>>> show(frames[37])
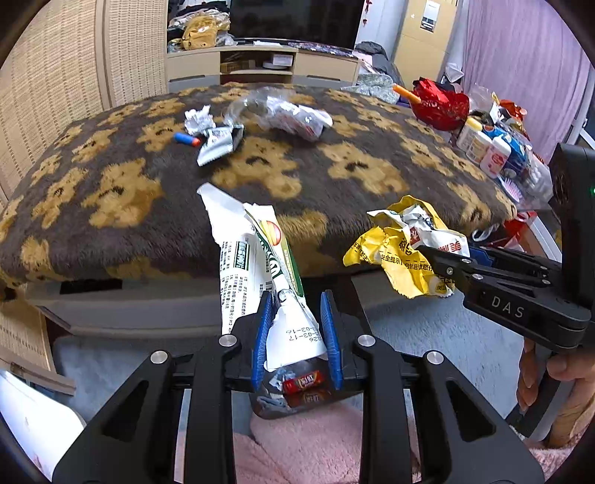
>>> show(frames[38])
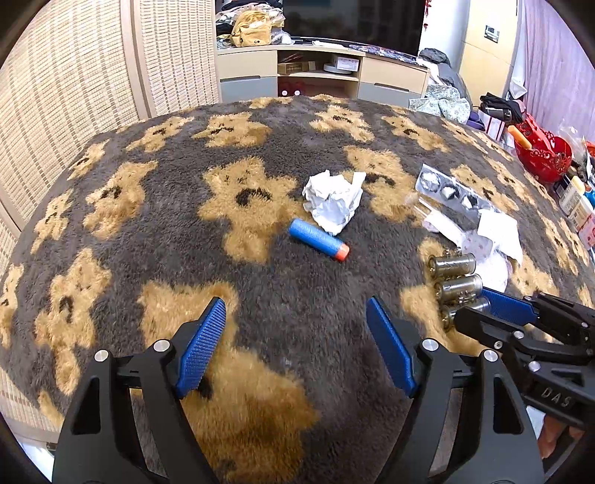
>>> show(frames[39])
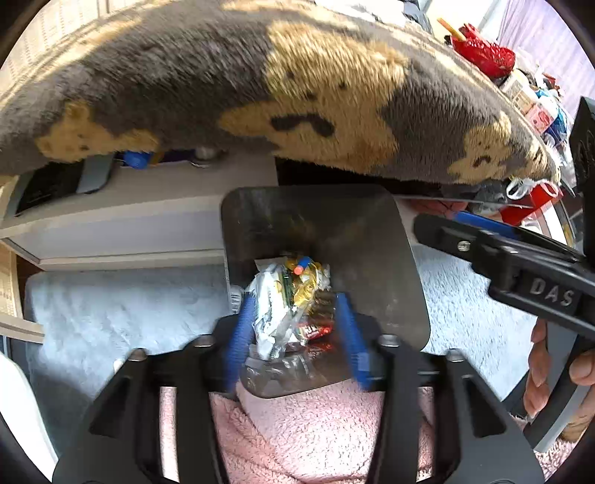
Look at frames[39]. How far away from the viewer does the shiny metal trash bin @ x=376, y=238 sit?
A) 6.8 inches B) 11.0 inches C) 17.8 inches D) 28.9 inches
B
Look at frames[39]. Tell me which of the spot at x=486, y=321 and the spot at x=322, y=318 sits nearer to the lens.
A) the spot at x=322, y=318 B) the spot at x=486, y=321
A
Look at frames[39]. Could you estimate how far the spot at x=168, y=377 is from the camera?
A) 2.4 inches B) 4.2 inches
A
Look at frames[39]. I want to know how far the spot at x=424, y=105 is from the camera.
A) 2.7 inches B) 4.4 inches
B
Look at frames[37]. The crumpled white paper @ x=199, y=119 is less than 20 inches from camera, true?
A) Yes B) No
A
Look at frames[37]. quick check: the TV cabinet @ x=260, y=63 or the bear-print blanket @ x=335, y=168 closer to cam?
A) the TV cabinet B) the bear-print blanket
B
